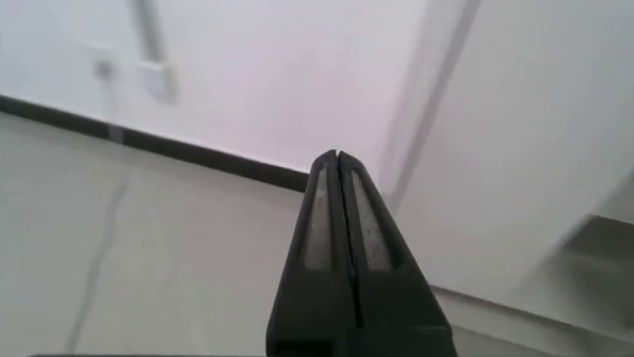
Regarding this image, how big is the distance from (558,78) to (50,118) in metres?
1.16

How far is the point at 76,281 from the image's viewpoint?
70.7 cm

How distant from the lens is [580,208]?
445mm

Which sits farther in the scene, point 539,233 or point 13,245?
point 13,245

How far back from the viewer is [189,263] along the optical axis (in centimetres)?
75.2

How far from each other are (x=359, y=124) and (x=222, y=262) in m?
0.42

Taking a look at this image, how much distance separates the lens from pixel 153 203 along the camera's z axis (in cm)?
83.8

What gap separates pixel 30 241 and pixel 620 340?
1.18m

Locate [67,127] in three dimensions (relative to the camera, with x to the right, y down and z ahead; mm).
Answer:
(-699, -144, 950)

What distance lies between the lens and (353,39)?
24.58 inches

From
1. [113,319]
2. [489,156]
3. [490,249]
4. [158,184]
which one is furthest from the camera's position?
[158,184]

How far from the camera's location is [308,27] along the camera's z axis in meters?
0.63

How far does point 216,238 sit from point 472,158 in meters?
0.58

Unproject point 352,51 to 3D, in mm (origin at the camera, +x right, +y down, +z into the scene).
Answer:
(64, -233, 637)

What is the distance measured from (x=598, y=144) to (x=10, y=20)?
1.13 meters

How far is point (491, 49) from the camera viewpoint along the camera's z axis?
13.32 inches

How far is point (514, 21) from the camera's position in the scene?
0.32 metres

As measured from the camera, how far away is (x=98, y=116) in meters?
0.90

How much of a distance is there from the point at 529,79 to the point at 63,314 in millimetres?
866

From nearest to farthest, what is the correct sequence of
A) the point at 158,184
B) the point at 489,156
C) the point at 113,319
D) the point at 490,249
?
the point at 489,156
the point at 490,249
the point at 113,319
the point at 158,184

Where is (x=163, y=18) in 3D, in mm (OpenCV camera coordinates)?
(-306, -319, 680)

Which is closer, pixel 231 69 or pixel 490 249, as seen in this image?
pixel 490 249
